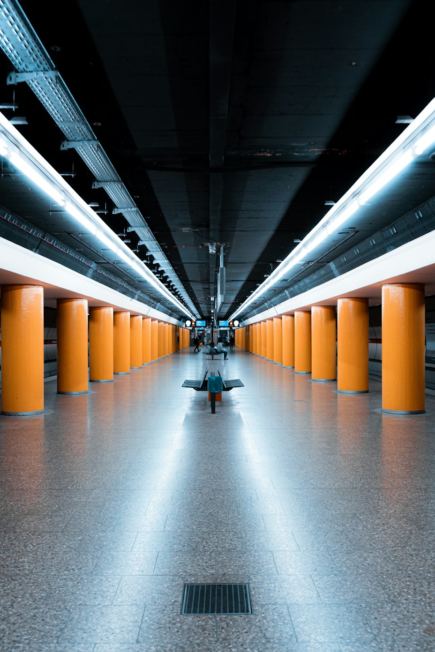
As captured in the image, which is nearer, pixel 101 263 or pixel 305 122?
pixel 305 122

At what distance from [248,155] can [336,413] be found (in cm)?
535

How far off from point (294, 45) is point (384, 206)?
5.55 metres

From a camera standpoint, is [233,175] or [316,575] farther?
[233,175]

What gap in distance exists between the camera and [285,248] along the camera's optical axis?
1420 centimetres

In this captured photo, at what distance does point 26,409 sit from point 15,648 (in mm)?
7643

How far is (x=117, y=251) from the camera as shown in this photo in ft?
34.6

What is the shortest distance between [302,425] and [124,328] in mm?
12838

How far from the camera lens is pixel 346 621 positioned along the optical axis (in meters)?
2.42

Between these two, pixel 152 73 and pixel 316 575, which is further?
pixel 152 73

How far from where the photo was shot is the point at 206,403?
10746mm

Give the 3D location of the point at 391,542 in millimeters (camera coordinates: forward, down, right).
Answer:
(3357, 1576, 1265)

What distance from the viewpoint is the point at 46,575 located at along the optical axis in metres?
2.90

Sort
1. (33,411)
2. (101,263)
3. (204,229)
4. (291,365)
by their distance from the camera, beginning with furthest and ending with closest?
(291,365)
(101,263)
(204,229)
(33,411)

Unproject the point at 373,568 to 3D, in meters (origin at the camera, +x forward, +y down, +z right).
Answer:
(2.97, 1.56, 1.00)

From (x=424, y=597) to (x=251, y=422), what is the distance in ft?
18.6

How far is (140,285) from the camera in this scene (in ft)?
71.9

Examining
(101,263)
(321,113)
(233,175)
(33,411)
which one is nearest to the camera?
(321,113)

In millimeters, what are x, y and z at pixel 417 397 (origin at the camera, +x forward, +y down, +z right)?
(9211, 1433, 3986)

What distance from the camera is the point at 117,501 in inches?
166

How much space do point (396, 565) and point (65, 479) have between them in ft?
11.1

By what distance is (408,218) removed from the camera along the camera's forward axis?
9428 mm

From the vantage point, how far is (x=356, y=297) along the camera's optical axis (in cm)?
1286
